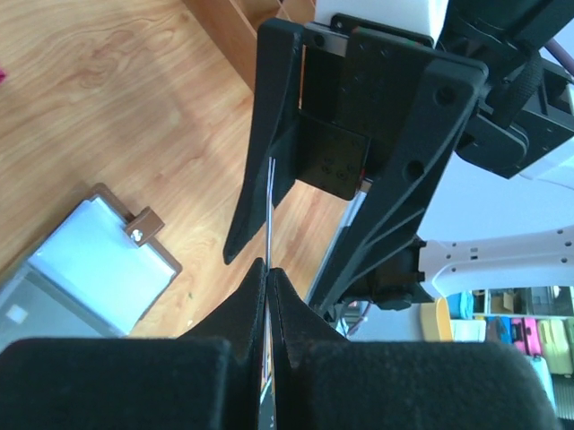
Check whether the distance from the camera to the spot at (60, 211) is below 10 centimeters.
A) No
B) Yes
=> A
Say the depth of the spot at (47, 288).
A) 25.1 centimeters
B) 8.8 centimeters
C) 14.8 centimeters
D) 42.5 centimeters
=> A
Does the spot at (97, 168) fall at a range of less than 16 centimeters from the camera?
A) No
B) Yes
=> A
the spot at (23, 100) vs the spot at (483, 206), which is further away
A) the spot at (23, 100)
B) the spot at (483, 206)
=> B
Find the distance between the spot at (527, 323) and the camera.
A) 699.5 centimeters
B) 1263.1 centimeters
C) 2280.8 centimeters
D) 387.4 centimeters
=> D
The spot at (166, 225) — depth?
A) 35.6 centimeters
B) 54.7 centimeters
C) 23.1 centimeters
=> A
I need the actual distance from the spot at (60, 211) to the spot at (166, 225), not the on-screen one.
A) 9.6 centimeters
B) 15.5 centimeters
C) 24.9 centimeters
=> A
